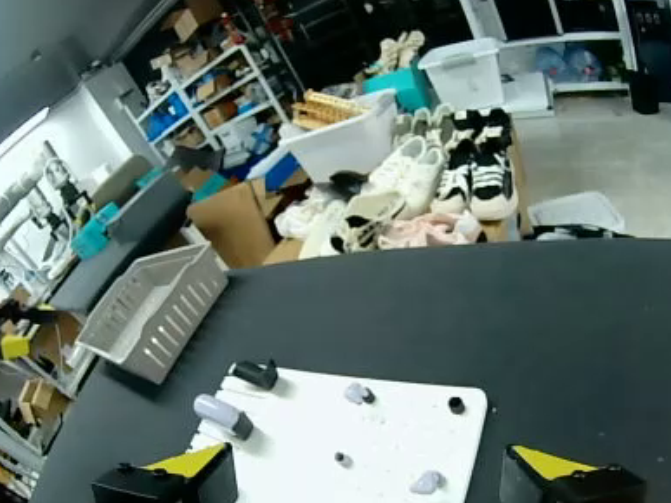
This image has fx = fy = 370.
camera-to-point column 306, row 203 minus camera-to-point column 177, row 262? (in m)
=> 0.51m.
Point column 363, row 49 is less than 4.7m from camera, true?
=> Yes.
Find the depth of point column 371, row 44. (in m)
=> 3.34m.
Give me the depth of point column 217, row 382. (in m)
=> 0.42m.
Which is further off, point column 117, row 65 or point column 259, row 129?
=> Point column 117, row 65.
Could you work out the distance between point column 259, row 129 and point column 371, row 44? (in m)
=> 1.44m.
How far apart, point to point, are point column 363, row 49 and point column 117, row 65? (in m)
=> 3.60m.
